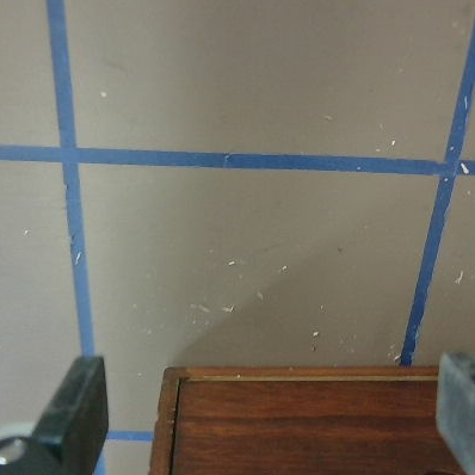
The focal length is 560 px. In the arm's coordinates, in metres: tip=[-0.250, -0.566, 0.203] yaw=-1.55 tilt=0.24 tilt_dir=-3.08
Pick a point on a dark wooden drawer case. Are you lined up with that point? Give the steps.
Dark wooden drawer case: at (290, 439)
Going straight down, the gripper lands at: (254, 148)
Gap right in the picture ≈ 0.020 m
Gap up in the picture ≈ -0.163 m
Picture right, in the arm's axes = (cos(yaw), sin(yaw)) = (cos(-1.55), sin(-1.55)) = (0.021, -1.000)
Picture up, in the arm's axes = (-sin(yaw), cos(yaw)) = (1.000, 0.021)
Move = gap right * picture right + gap up * picture up = 0.020 * (0.021, -1.000) + (-0.163) * (1.000, 0.021) = (-0.163, -0.023) m
Target = tip + move = (-0.250, -0.566) + (-0.163, -0.023) = (-0.413, -0.589) m
Length of the move = sqrt((-0.163)^2 + (-0.023)^2) = 0.165 m
Lined up (within 0.02 m)? 0.165 >= 0.02, so no
